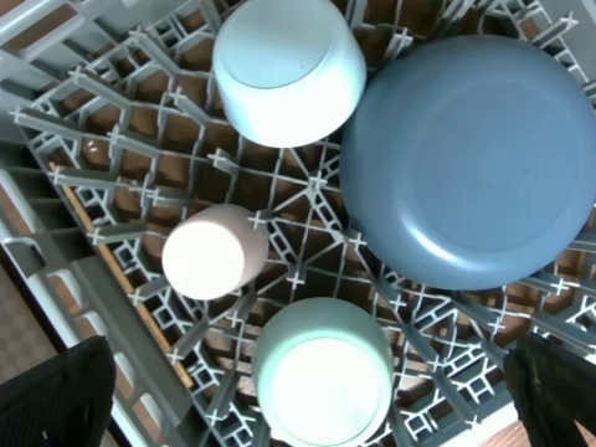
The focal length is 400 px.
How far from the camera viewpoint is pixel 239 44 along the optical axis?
276 millimetres

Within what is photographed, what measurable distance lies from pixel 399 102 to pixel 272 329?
195mm

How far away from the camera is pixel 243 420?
37.5cm

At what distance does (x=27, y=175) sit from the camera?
0.35m

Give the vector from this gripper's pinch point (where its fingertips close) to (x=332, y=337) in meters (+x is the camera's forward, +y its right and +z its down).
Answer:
(0.194, 0.023, 0.047)

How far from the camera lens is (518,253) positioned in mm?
282

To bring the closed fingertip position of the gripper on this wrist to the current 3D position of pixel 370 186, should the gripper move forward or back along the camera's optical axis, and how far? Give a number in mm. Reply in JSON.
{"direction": "forward", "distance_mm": 189}

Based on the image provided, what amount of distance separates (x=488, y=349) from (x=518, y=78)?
23.4 cm

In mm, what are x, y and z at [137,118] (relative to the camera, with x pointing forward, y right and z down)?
(378, -150, -98)

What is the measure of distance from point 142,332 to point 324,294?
169 mm

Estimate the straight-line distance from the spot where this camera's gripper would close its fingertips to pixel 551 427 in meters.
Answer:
0.05

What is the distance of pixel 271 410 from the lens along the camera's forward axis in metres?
0.29

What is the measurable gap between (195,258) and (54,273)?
0.12 meters

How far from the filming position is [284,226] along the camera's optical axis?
37.2 centimetres

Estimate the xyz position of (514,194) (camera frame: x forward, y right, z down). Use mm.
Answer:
(275, 150, -20)

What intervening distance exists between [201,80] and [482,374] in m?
0.37

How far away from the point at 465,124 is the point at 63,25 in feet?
1.03

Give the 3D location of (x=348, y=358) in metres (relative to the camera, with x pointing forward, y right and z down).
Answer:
(0.288, 0.036, 0.096)

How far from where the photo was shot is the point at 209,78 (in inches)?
14.38

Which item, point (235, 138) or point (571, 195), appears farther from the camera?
point (235, 138)

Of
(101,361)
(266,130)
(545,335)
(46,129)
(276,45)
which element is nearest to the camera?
(101,361)

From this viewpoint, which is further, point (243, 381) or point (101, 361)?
point (243, 381)

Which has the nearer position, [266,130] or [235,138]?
[266,130]

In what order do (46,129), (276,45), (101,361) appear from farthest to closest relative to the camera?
1. (46,129)
2. (276,45)
3. (101,361)

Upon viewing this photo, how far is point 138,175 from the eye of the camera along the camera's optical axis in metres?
0.38

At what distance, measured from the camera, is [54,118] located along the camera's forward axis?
33.5 cm

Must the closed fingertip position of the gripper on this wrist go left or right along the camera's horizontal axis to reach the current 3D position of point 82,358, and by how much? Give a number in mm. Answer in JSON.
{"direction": "left", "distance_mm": 46}
